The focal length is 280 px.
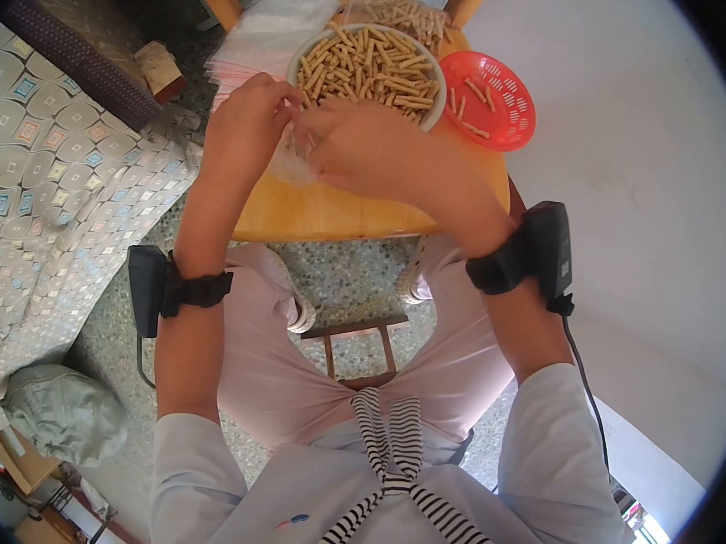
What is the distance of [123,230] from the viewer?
1.720 feet

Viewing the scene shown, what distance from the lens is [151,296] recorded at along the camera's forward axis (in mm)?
162

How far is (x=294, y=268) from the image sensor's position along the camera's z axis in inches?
31.51

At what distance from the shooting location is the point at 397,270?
0.825 metres

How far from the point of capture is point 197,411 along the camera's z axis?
205 mm

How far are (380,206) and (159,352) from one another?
310 millimetres

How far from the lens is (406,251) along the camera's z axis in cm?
82.9

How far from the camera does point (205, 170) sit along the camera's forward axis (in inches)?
7.55

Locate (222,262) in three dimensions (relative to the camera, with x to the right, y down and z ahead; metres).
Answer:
(-0.121, -0.008, 0.218)

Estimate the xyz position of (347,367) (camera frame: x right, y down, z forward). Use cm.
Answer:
(-4.5, 30.2, 84.4)

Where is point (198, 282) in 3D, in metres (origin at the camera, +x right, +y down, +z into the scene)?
(-0.128, 0.009, 0.191)

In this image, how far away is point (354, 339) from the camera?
0.839 metres

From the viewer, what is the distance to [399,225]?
0.365m

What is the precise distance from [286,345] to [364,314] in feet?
1.495
